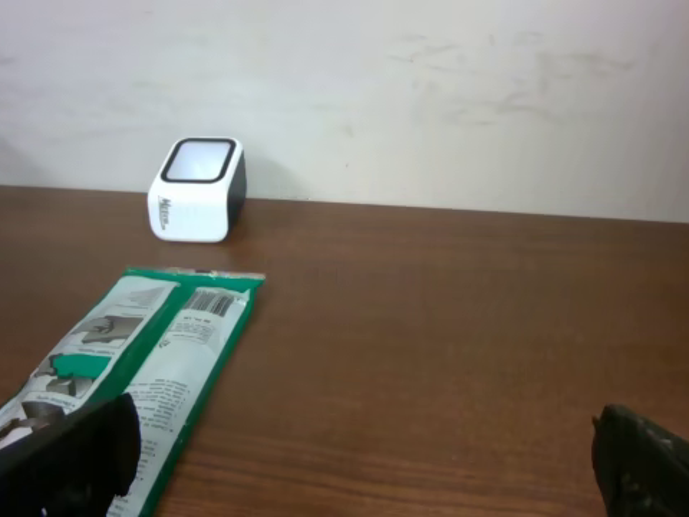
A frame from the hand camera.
At what distance from the camera does point (23, 85) appear?

It's about 62.7 centimetres away.

Quick one: depth of point (65, 300)?

Somewhere near 43.5 centimetres.

Give the depth of point (523, 430) relative to the camera.

Around 30.2 centimetres.

What is the depth value of point (106, 234)?

Approximately 55.4 centimetres.

Which sits further from the lens, point (241, 455) or point (280, 43)?

Farther: point (280, 43)

From the camera, how far is point (352, 117)?

57.6 centimetres, roughly.

